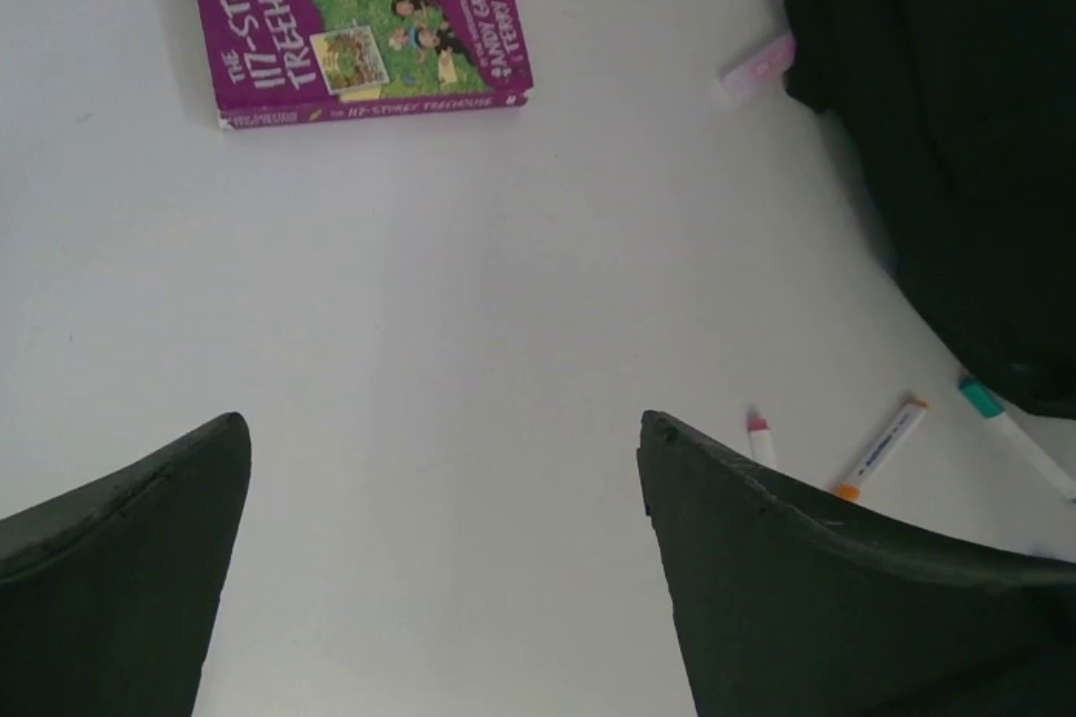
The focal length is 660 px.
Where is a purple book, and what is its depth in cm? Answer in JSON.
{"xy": [371, 48], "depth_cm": 40.7}
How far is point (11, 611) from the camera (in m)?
0.069
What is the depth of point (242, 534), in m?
0.350
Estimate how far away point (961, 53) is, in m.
0.475
